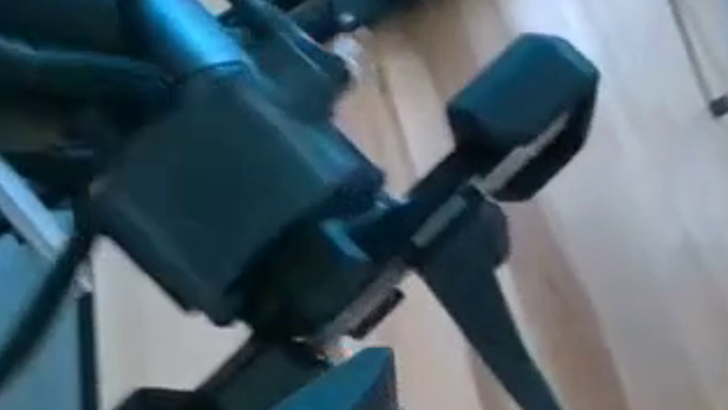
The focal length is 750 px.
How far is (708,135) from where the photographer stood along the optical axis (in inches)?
16.95

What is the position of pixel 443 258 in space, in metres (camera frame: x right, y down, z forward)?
(0.021, 0.014, 0.193)

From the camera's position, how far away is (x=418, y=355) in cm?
49.2

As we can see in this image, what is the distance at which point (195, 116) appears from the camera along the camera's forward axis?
0.196 meters

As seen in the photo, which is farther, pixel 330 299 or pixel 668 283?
pixel 668 283

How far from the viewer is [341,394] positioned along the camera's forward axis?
0.088 metres

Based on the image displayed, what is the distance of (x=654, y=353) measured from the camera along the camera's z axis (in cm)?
40.5

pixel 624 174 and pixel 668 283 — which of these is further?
pixel 624 174

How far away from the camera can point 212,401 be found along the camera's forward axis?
0.197m

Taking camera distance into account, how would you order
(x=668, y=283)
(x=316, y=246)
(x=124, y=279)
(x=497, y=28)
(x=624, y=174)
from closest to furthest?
(x=316, y=246) < (x=668, y=283) < (x=624, y=174) < (x=497, y=28) < (x=124, y=279)

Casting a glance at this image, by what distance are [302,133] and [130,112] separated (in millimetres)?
44

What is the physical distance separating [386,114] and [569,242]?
187 millimetres

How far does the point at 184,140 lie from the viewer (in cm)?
19.4

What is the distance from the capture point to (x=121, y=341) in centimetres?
65.1

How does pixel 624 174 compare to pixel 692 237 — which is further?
pixel 624 174

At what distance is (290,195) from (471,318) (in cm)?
5.5

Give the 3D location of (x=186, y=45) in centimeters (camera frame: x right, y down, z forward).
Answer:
(-4.3, -4.0, 20.3)

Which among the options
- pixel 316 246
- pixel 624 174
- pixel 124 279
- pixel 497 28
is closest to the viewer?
pixel 316 246

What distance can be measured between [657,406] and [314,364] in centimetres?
27.4

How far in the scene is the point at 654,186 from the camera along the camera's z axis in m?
0.439

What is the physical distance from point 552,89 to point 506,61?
0.049 feet

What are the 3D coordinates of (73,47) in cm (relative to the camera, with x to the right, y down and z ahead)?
(-6.4, -3.5, 18.8)

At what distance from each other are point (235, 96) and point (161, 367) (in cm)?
46.6
